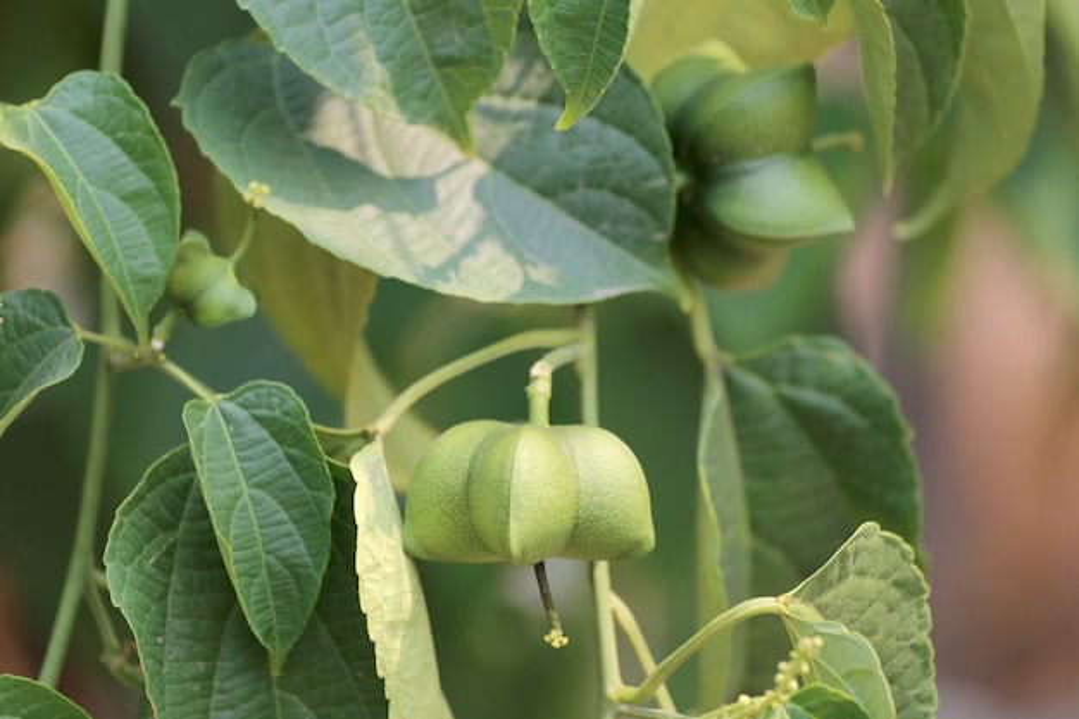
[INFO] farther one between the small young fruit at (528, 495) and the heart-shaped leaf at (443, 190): heart-shaped leaf
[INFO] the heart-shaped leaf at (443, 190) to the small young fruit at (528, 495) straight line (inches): 3
